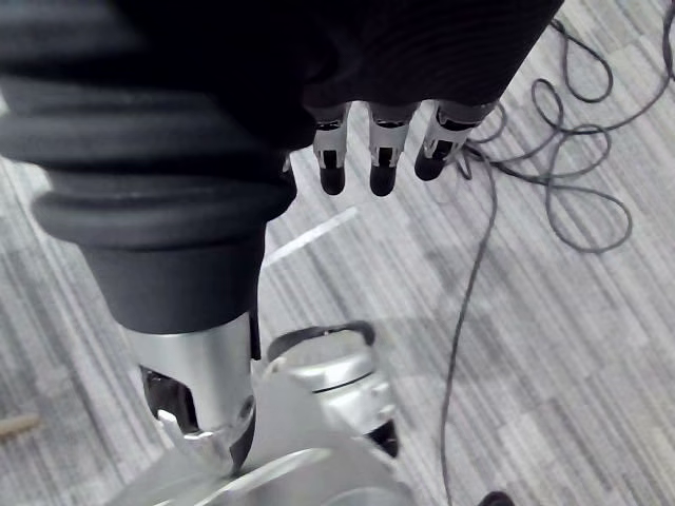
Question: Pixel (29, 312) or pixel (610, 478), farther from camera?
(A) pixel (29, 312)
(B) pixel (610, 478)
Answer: A

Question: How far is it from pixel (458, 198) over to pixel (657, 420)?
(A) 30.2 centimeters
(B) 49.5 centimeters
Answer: B

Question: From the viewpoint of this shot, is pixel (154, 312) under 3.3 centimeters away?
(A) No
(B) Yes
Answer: A

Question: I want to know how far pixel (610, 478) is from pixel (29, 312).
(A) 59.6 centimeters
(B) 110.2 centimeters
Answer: B

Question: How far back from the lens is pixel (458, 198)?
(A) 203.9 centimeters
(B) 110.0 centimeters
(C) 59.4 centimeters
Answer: C

